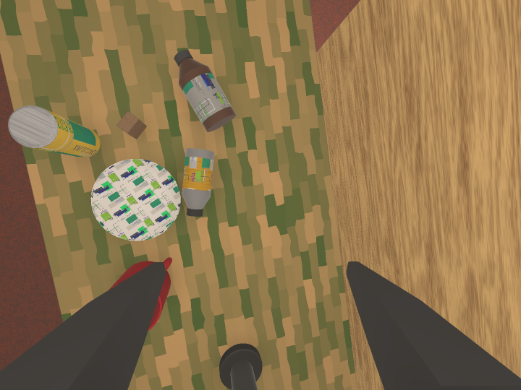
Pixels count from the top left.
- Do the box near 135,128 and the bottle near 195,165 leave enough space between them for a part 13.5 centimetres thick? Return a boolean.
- false
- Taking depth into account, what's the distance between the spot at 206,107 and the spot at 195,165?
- 10.0 centimetres
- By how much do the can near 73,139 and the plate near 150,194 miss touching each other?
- 3.3 centimetres
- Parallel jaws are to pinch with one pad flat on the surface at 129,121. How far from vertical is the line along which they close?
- 1 deg
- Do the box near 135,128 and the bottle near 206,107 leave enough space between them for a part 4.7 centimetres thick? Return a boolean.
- true
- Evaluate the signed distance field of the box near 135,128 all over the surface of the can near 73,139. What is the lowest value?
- 4.6 centimetres
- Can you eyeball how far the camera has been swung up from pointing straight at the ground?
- 13 deg
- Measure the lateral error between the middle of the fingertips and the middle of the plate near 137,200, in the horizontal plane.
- 14.8 centimetres
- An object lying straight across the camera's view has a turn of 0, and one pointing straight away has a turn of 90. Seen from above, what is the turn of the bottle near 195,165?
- 84 deg
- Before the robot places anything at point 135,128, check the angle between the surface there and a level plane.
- 89 deg
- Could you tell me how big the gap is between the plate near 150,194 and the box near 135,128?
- 3.7 centimetres
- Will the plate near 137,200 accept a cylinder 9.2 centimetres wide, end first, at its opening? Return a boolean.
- true
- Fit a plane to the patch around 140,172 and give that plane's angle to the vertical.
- 90 deg
